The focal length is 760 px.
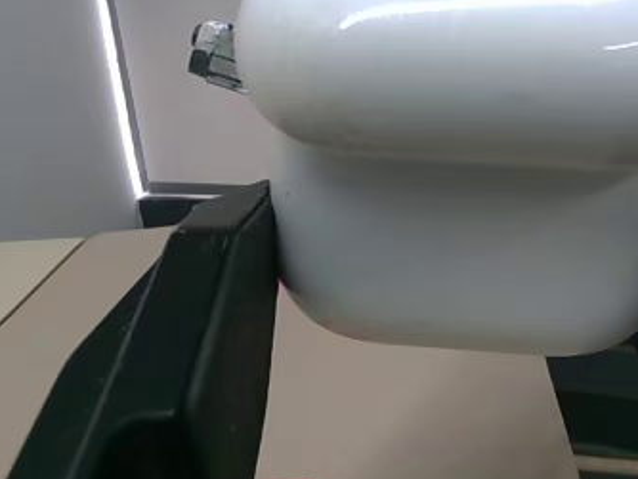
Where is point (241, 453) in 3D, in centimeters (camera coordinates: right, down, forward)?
(-0.7, 2.1, 7.8)

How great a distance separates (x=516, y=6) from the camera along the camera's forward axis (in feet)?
0.228

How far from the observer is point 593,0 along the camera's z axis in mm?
69

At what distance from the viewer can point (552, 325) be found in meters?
0.090

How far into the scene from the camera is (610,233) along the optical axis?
8.4 centimetres

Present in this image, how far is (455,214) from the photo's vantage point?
0.284 feet

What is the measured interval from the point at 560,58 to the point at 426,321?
3.8cm

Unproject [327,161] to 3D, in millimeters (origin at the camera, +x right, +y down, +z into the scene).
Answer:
(1, -9, 86)

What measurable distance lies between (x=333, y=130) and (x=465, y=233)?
0.021 meters

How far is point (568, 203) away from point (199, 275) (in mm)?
41

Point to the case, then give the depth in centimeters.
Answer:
(491, 165), 7.9 centimeters

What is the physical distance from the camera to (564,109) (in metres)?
0.070

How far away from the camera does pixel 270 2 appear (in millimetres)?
75

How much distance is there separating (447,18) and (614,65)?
0.016m

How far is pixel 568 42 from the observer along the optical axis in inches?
2.68
